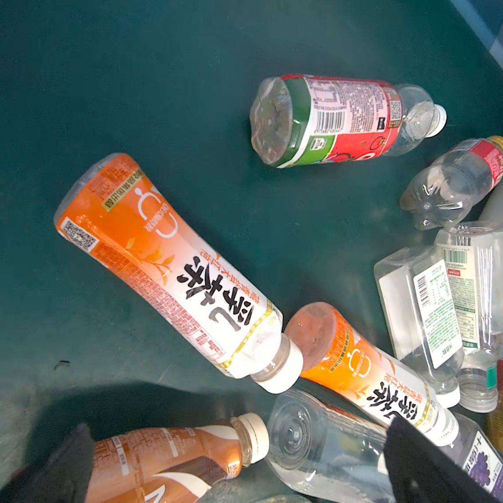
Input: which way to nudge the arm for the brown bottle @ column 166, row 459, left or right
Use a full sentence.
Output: Measured against the claw, the brown bottle @ column 166, row 459 lies left.
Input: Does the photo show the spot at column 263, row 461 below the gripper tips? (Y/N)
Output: Y.
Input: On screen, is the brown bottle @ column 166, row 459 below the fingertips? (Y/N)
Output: Y.
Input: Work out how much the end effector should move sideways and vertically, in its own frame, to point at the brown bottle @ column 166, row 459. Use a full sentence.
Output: To line the gripper up with the brown bottle @ column 166, row 459 in its own frame, it should move 1.6 inches to the left and 3.8 inches down.
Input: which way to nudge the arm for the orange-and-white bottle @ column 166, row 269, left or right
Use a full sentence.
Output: Measured against the claw, the orange-and-white bottle @ column 166, row 269 lies left.
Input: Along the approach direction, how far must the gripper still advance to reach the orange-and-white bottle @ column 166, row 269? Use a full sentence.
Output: The forward offset of the orange-and-white bottle @ column 166, row 269 from the gripper's fingertips along the approach axis is 3.6 inches.
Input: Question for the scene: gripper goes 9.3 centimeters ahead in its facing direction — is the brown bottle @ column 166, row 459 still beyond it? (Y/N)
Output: N
